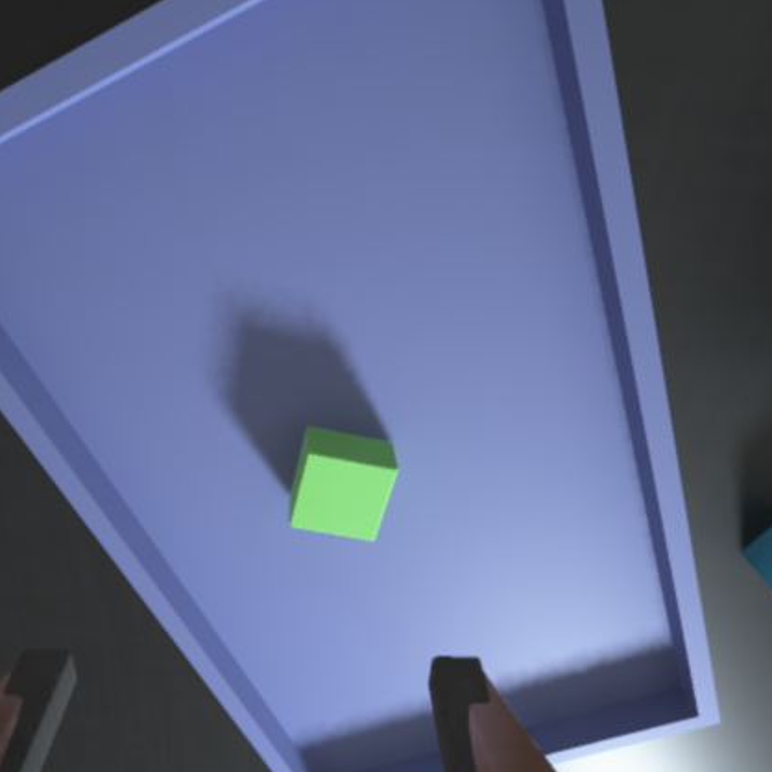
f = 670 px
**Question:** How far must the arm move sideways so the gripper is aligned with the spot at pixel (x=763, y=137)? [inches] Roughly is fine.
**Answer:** 5 in to the right

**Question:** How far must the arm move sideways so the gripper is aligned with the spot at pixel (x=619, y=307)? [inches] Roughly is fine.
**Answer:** 4 in to the right

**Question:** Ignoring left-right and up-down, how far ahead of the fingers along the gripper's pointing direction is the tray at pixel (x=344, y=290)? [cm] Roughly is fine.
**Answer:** 12 cm

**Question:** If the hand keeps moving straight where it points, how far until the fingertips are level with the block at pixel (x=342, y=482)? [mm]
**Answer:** 100 mm

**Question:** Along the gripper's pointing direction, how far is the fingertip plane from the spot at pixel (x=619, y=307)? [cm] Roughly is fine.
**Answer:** 10 cm

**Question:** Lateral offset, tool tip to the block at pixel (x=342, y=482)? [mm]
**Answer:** 21 mm to the right

